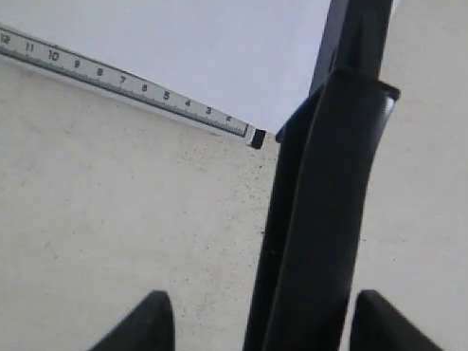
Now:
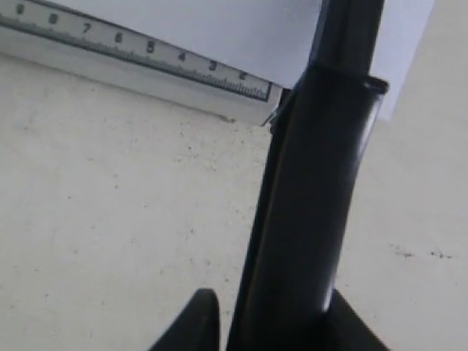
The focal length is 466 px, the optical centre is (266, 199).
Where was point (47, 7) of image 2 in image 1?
[96, 63]
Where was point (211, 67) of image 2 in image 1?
[207, 112]
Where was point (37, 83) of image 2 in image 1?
[76, 99]
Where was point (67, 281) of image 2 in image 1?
[95, 242]
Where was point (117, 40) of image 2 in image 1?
[143, 89]
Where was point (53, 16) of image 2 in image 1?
[100, 70]
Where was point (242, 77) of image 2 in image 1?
[228, 119]
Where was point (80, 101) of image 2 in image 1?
[107, 114]
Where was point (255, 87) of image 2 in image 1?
[236, 127]
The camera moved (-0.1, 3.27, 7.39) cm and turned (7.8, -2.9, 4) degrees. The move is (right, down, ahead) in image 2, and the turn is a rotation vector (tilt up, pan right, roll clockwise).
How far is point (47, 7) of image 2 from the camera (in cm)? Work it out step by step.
Same point in image 1: (96, 63)
Lens distortion: small
Without the rotation = (96, 63) rotated by (-7.8, 2.9, -4) degrees = (120, 142)
Shift in y = 142 - 7 = 135 px
Pixels from centre = 142 - 199 = -57 px
Depth = (focal length * move down - pixels from centre * move ahead) / shift = (466 * 3.27 - (-57) * 7.39) / 135 = (1523.82 - (-421.23)) / 135 = 1945.05 / 135 = 14.4 cm
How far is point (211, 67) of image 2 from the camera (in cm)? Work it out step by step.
Same point in image 1: (207, 112)
Lens distortion: small
Without the rotation = (207, 112) rotated by (-7.8, 2.9, -4) degrees = (228, 180)
Shift in y = 180 - 67 = 113 px
Pixels from centre = 180 - 199 = -19 px
Depth = (focal length * move down - pixels from centre * move ahead) / shift = (466 * 3.27 - (-19) * 7.39) / 113 = (1523.82 - (-140.41)) / 113 = 1664.23 / 113 = 14.7 cm
